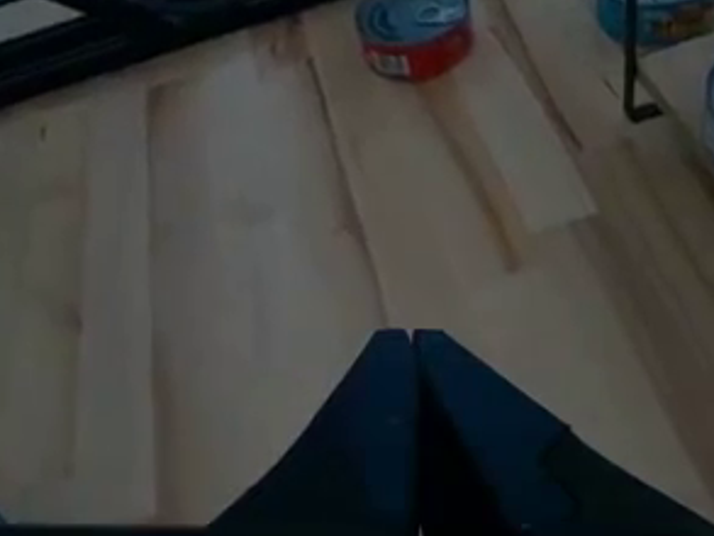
Q: Distance of point x=605, y=237 from the lens (metres)?
A: 0.453
Q: Checking: how far is point x=240, y=317 from my camera right now (metres)?
A: 0.472
Q: How far does point x=376, y=388 lie from the point of view of this shot (metres)?
A: 0.085
Q: Is point x=84, y=303 or is point x=79, y=154 the farther one from the camera?
A: point x=79, y=154
Q: Depth estimate for point x=625, y=373, please. (Unit: metres)
A: 0.398
Q: Please give distance of point x=84, y=303 from point x=376, y=388. (Unit: metres)
A: 0.459
